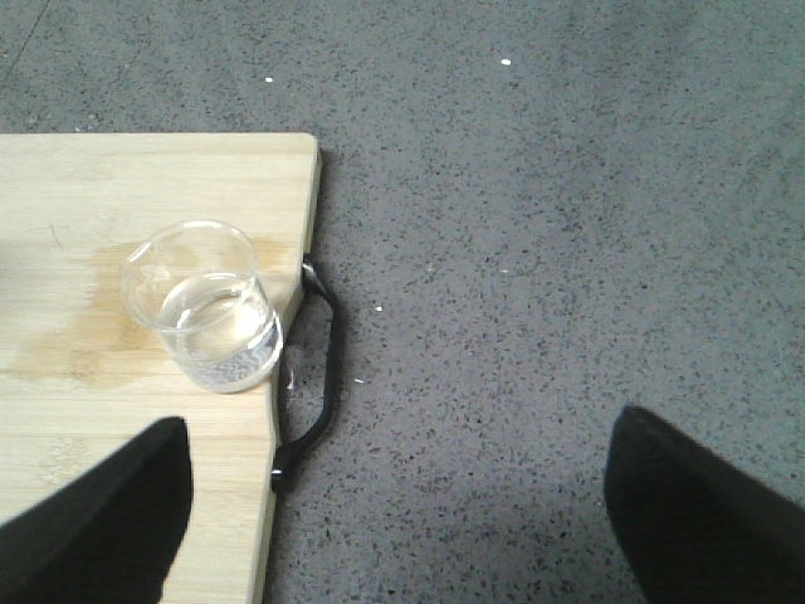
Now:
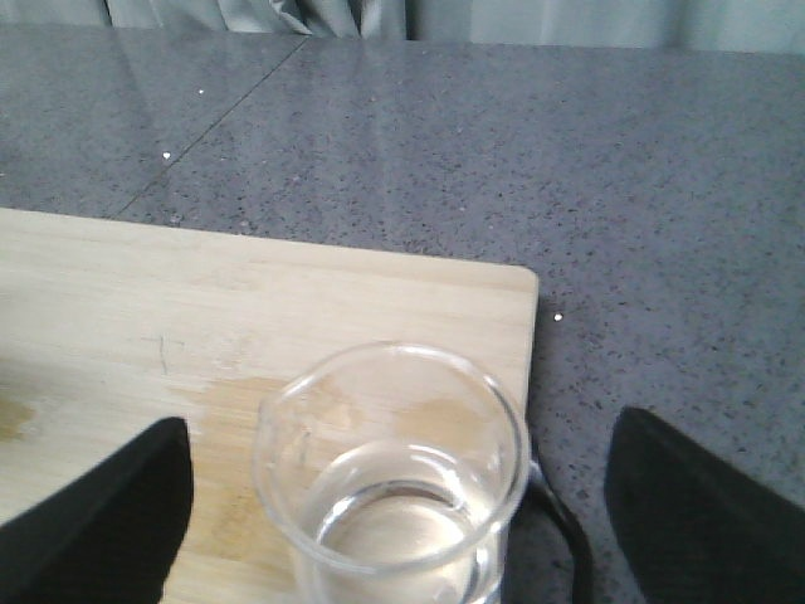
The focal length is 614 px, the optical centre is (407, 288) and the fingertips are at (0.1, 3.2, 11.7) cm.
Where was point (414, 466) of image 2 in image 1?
[218, 284]
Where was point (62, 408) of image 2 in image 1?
out of view
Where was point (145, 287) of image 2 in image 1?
[27, 188]
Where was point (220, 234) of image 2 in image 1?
[74, 134]
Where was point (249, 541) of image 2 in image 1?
[142, 339]
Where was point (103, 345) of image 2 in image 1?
[11, 237]
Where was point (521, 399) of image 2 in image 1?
[301, 230]
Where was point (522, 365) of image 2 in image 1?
[303, 207]
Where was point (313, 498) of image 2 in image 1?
[166, 310]
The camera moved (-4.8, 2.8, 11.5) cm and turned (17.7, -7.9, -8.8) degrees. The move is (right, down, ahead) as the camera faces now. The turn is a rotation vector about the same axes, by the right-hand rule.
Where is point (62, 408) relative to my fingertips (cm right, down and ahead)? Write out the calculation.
Match in image 1: out of view, so can't triangulate
Depth ≈ 19.7 cm
Right of the camera ≈ -10.9 cm
Down from the camera ≈ 3.8 cm
From the fingertips = (right, down, depth) - fingertips = (-10.9, 3.8, 19.7) - (0.1, 3.2, 11.7) = (-11.0, 0.6, 8.0) cm
Between the fingers? no
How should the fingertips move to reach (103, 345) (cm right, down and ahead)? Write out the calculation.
Match in image 1: (11, 237)
Lens distortion: small, but there's too little parallax to triangulate reliably
Depth ≈ 22.0 cm
Right of the camera = (x - centre x) * depth / focal length = (103 - 407) * 22.0 / 614 = -10.9 cm
Down from the camera = (y - centre y) * depth / focal length = (345 - 288) * 22.0 / 614 = 2.0 cm
From the fingertips = (right, down, depth) - fingertips = (-10.9, 2.0, 22.0) - (0.1, 3.2, 11.7) = (-11.0, -1.2, 10.3) cm
Between the fingers? no
